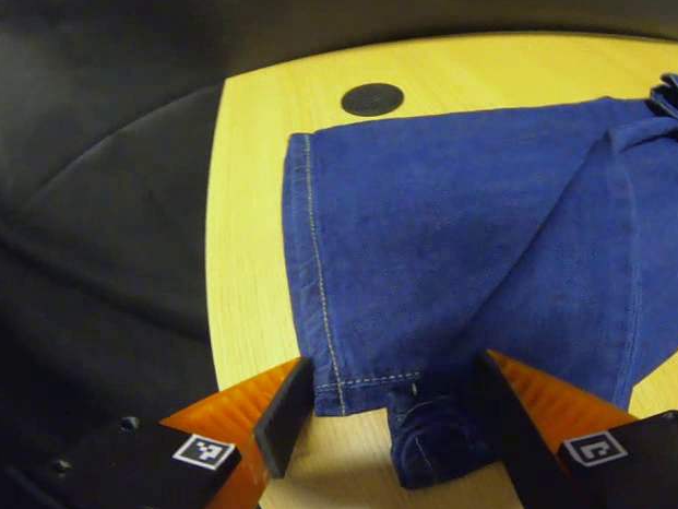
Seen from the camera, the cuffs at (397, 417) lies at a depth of 13 cm.
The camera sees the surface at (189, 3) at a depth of 22 cm.
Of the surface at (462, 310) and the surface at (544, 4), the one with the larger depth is the surface at (544, 4).
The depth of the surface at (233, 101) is 30 cm.
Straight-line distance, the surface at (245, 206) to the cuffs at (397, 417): 17 cm.
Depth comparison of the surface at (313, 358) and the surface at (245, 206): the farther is the surface at (245, 206).
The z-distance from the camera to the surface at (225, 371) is 16 cm.
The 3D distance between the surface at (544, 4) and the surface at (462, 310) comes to 44 cm.
